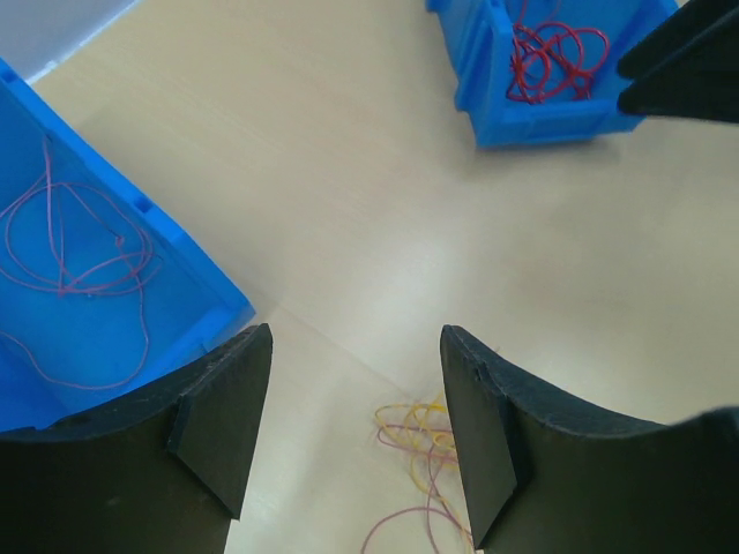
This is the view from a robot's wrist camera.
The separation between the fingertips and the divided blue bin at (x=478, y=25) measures 31.8 cm.
